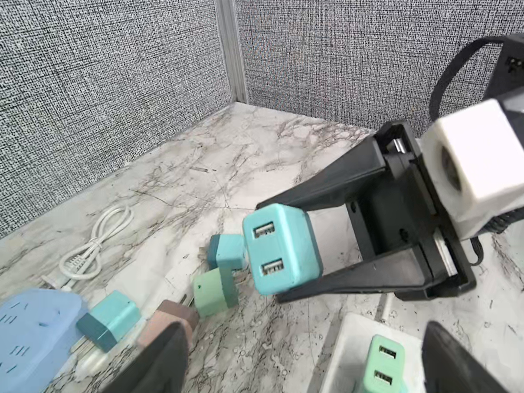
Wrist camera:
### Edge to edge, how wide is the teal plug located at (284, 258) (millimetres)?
37 millimeters

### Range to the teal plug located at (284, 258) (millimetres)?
143 millimeters

